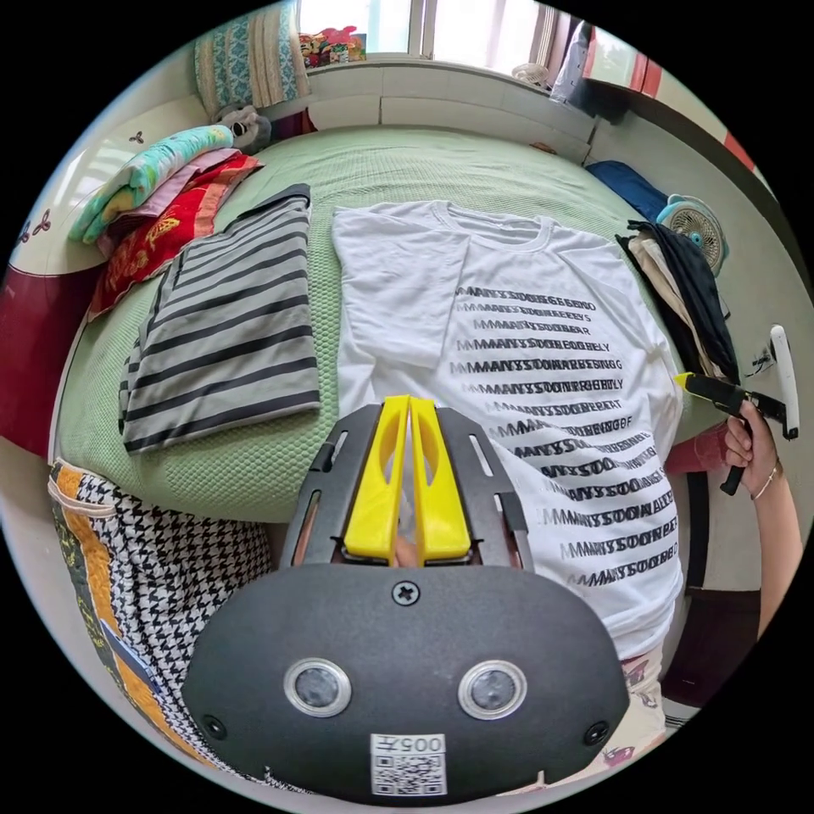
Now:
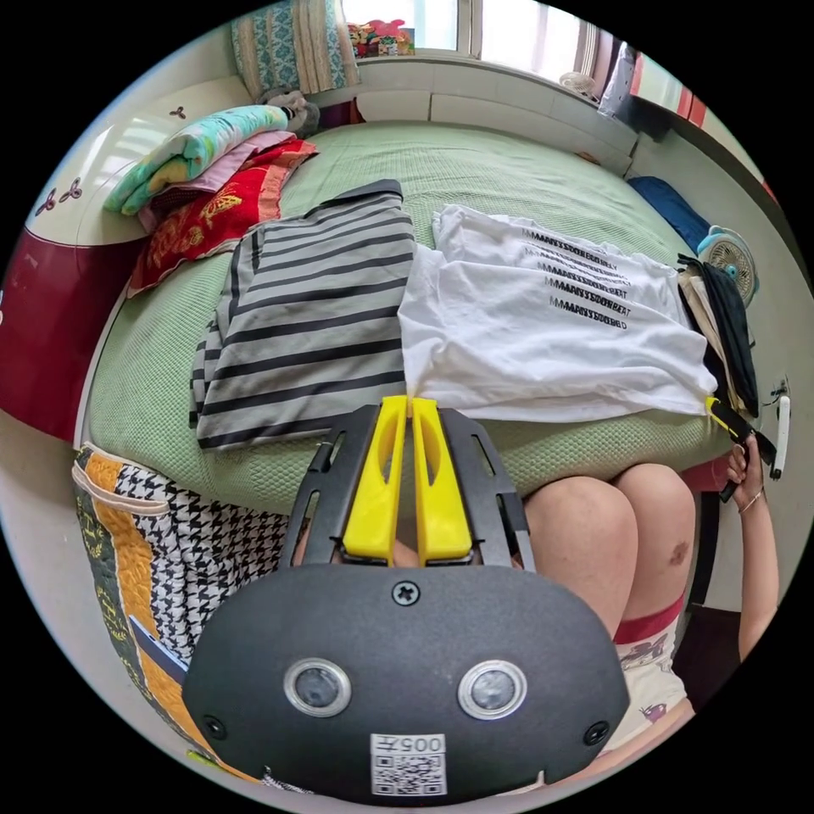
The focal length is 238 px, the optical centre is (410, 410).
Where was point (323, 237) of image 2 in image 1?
[230, 248]
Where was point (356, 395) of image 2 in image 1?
[237, 392]
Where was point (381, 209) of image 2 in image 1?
[282, 213]
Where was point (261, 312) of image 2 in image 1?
[168, 325]
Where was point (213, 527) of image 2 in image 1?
[155, 531]
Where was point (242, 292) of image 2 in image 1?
[160, 309]
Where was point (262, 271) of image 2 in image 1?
[178, 287]
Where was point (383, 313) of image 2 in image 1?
[263, 311]
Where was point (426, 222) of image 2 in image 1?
[331, 219]
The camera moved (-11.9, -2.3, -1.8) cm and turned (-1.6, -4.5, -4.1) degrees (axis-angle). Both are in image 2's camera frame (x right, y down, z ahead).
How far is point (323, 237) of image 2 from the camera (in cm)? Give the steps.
In image 1: (230, 248)
Lens distortion: too large to triangulate
Depth by eye ≈ 30.2 cm
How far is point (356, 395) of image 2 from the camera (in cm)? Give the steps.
In image 1: (237, 392)
Lens distortion: too large to triangulate
Depth by eye ≈ 26.4 cm
